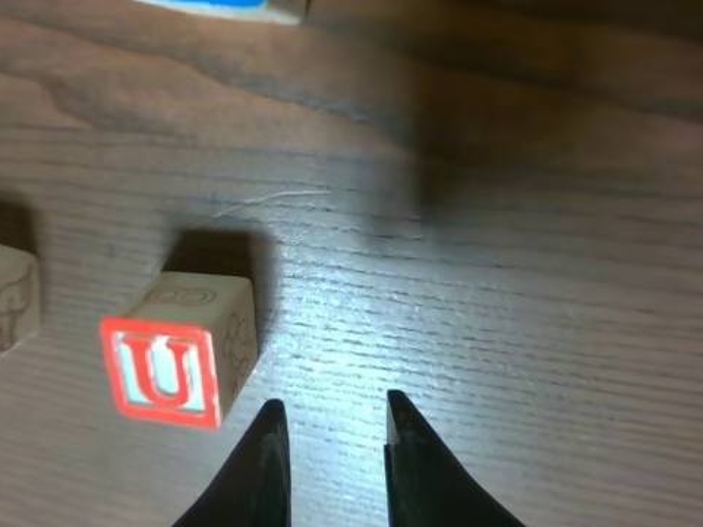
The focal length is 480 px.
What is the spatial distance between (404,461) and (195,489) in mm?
134

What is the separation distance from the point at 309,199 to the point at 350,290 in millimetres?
28

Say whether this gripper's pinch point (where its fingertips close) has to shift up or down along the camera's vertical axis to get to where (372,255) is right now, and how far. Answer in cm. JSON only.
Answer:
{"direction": "up", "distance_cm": 3.7}

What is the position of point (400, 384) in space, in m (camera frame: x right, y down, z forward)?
(0.014, 0.036, 0.143)

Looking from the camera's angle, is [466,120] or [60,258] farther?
[60,258]

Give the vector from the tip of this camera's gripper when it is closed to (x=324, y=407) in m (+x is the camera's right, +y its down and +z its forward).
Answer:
(-0.003, 0.011, 0.056)

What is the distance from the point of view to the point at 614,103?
4.27 inches

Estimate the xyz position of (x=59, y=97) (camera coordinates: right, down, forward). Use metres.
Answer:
(-0.081, -0.046, 0.125)

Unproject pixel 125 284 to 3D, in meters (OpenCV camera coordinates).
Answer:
(-0.071, 0.007, 0.144)

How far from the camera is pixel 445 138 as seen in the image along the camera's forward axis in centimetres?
11.6

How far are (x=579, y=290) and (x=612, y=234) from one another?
16 mm

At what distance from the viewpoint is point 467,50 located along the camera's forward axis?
0.108 meters

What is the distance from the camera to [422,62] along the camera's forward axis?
0.110 meters

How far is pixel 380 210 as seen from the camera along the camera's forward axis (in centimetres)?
12.5

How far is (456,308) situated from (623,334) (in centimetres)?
4.3

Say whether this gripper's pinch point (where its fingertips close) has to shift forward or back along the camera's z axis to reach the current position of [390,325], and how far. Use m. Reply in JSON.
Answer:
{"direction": "forward", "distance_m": 0.042}

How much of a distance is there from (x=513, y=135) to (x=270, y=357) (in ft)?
0.304

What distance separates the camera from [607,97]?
4.25 inches

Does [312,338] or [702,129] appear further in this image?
[312,338]

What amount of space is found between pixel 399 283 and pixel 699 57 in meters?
0.082

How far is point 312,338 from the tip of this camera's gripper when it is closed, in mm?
49

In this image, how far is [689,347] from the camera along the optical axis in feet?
0.415

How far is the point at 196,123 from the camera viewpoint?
0.402ft

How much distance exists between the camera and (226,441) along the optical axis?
0.162m

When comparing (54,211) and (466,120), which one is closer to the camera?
(466,120)
